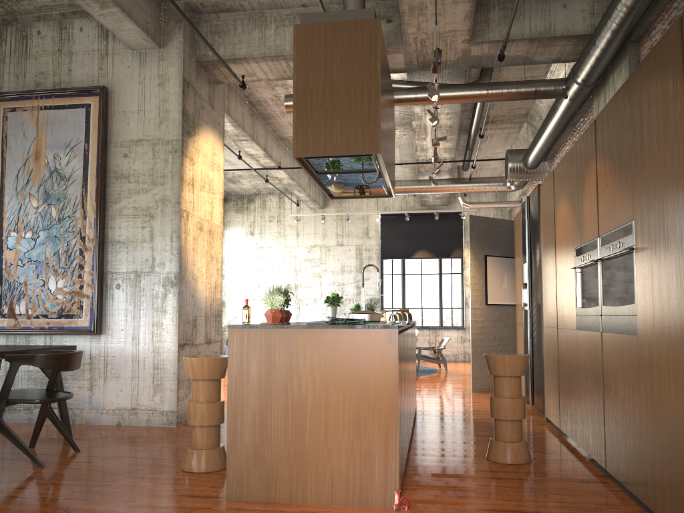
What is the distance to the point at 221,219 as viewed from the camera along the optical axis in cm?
868

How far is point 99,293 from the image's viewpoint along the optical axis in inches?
286

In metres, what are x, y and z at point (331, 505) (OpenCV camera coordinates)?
(-0.07, 1.61, 4.14)

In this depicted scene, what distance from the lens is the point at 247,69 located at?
8.03 meters

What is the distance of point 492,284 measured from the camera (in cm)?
1069

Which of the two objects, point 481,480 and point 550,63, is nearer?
point 481,480

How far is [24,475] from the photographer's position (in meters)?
4.92

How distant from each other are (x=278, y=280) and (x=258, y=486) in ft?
47.4

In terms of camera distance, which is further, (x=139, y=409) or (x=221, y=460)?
(x=139, y=409)

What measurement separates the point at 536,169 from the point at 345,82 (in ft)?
26.9

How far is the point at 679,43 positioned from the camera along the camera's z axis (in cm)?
331

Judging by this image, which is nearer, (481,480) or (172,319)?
(481,480)

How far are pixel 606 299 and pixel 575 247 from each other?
112cm

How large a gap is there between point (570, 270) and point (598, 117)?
1670 millimetres

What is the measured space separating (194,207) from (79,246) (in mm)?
1494

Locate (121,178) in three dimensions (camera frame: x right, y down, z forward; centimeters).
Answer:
(-277, -121, 742)

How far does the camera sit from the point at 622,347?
4.36 metres

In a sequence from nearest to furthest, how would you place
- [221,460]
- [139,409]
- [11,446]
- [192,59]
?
[221,460]
[11,446]
[139,409]
[192,59]

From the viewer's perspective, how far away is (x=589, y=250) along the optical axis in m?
5.26

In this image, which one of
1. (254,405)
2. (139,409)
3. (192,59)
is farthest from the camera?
(192,59)

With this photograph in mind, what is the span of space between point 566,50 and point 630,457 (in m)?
5.30

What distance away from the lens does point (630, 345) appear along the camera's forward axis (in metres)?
4.20

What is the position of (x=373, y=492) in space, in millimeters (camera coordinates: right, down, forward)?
(215, 1505, 4107)
